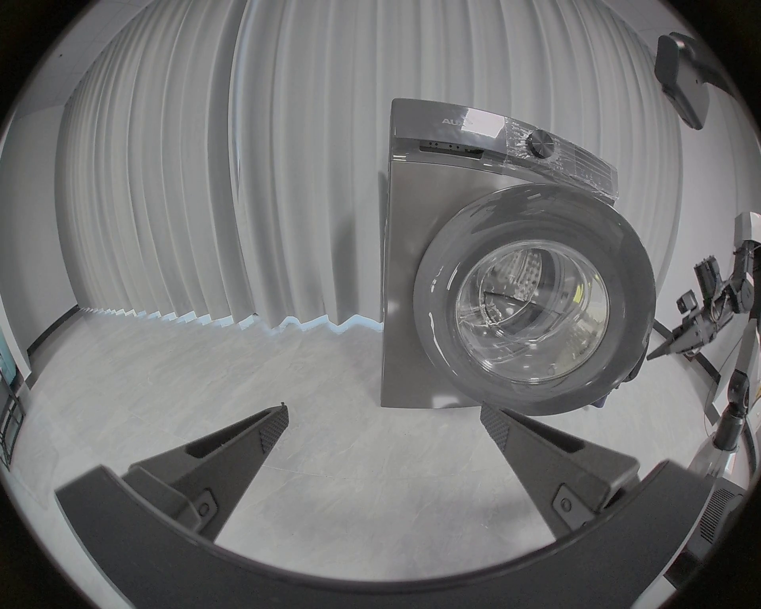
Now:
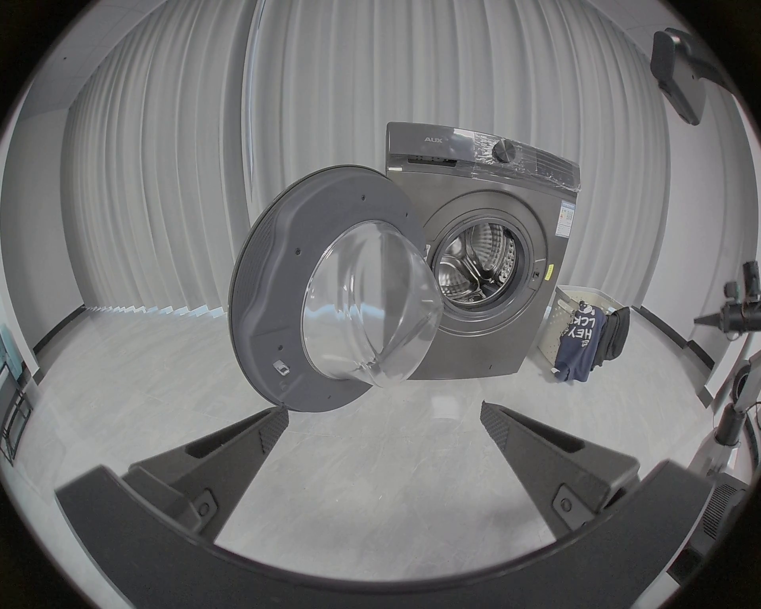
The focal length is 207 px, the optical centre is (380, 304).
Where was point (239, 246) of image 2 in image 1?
[224, 248]
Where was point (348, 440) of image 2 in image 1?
[340, 482]
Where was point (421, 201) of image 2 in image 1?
[435, 202]
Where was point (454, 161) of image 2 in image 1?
[480, 151]
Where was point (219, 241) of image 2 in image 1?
[204, 244]
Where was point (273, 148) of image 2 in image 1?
[262, 140]
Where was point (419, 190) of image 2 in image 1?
[433, 188]
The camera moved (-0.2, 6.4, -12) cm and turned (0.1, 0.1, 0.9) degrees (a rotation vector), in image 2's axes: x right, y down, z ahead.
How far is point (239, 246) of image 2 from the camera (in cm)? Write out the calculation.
Match in image 1: (224, 248)
Lens distortion: too large to triangulate
Depth ≈ 100.1 cm
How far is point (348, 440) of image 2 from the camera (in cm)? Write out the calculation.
Match in image 1: (340, 482)
Lens distortion: too large to triangulate
Depth ≈ 57.3 cm
